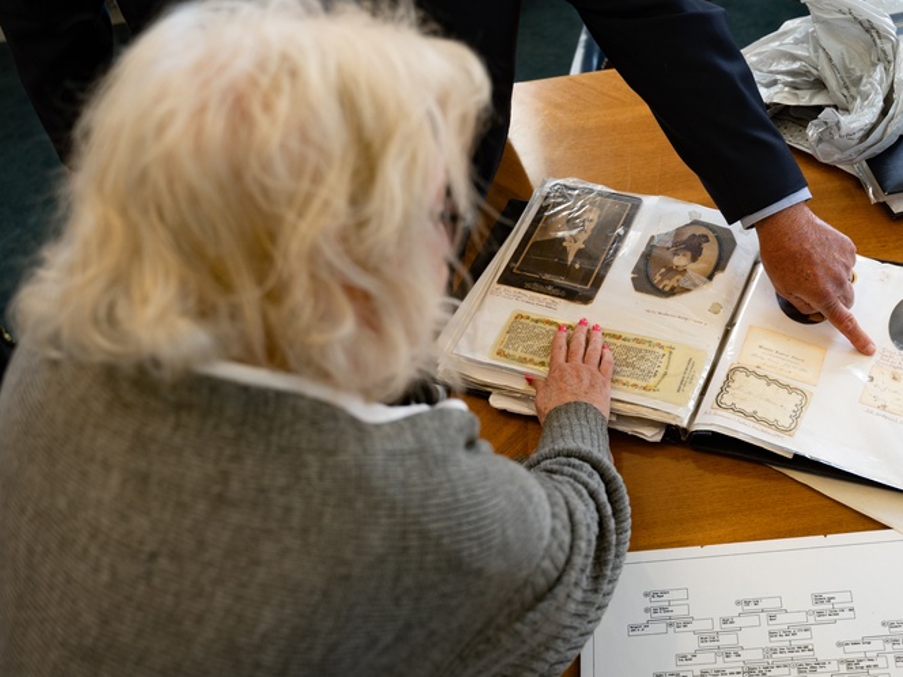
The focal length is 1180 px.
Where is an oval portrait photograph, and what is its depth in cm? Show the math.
Location: (682, 258)
Opposite edges: (635, 284), (728, 234)
Size in the image = √((728 − 635)² + (284 − 234)²) = 106 px
Physical size ≈ 10.4 cm
Depth = focal length × physical size ÷ size in the image = 1180 × 10.4 ÷ 106 = 115.8 cm
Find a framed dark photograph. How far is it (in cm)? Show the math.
Location: (571, 242)
Opposite edges: (520, 288), (622, 195)
Size in the image = √((622 − 520)² + (288 − 195)²) = 138 px
Physical size ≈ 14.1 cm
Depth = focal length × physical size ÷ size in the image = 1180 × 14.1 ÷ 138 = 120.6 cm
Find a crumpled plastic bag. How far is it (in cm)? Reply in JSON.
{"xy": [864, 71], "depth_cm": 130.4}
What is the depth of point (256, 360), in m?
0.748
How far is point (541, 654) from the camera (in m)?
0.838
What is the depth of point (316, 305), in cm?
73.9
